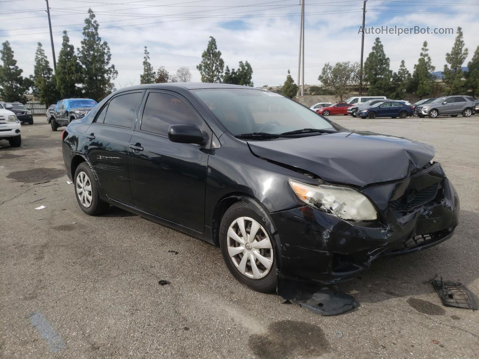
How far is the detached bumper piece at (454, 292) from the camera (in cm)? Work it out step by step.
Endpoints: (430, 281), (478, 309)
Physical size ≈ 42.0 cm
Apparent size = √((478 - 430)² + (309 - 281)²) = 56 px
Focal length ≈ 370 px
Distance = focal length · physical size / apparent size = 370 · 42.0 / 56 = 277.5 cm
